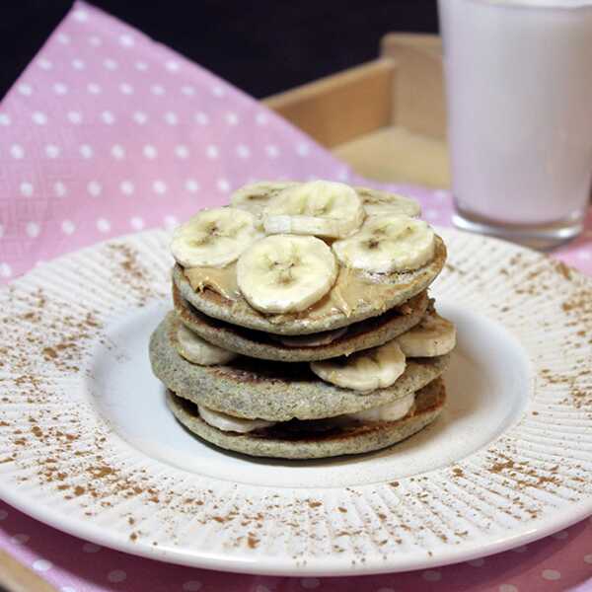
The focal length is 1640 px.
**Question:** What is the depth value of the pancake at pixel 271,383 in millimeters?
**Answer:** 537 mm

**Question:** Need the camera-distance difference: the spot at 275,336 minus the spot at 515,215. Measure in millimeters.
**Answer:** -190 mm

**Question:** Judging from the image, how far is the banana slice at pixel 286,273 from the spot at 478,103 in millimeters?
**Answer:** 209 mm

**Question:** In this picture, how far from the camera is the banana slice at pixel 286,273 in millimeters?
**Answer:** 527 mm

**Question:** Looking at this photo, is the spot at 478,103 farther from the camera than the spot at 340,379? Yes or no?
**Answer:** yes

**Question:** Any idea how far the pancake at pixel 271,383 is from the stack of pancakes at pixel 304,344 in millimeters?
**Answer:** 20 mm

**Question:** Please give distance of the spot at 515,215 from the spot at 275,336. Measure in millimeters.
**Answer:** 222 mm

